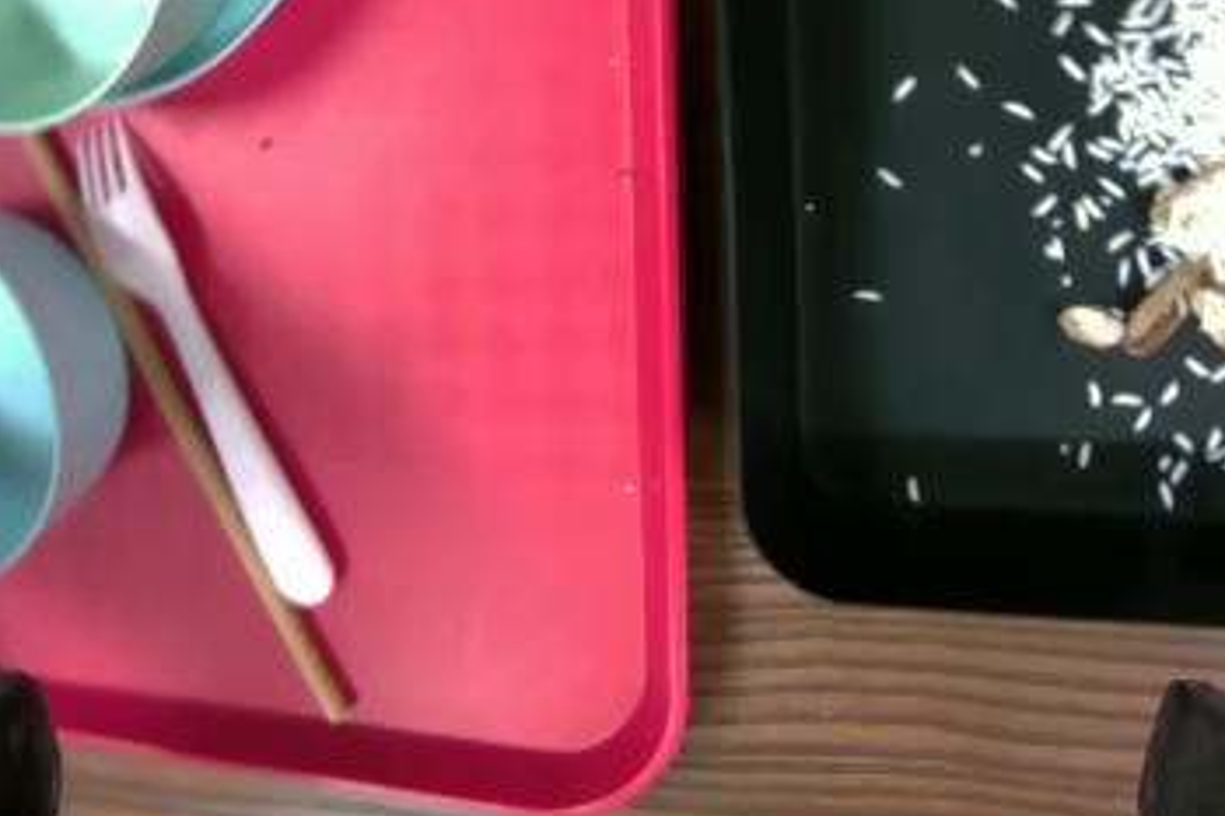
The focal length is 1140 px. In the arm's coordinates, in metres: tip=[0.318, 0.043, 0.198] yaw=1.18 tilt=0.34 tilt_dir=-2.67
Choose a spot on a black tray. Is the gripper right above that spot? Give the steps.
Black tray: pixel (915, 390)
Where the gripper would land: (811, 290)
Gap right in the picture ≈ 0.027 m
Gap up in the picture ≈ -0.024 m
Picture right, in the arm's axes = (cos(yaw), sin(yaw)) = (cos(1.18), sin(1.18)) = (0.381, 0.925)
Picture up, in the arm's axes = (-sin(yaw), cos(yaw)) = (-0.925, 0.381)
Move = gap right * picture right + gap up * picture up = 0.027 * (0.381, 0.925) + (-0.024) * (-0.925, 0.381) = (0.032, 0.016) m
New position = tip + move = (0.318, 0.043) + (0.032, 0.016) = (0.350, 0.059) m
Distance to move = sqrt(0.032^2 + 0.016^2) = 0.036 m
Lined up (within 0.02 m)? 0.036 >= 0.02, so no
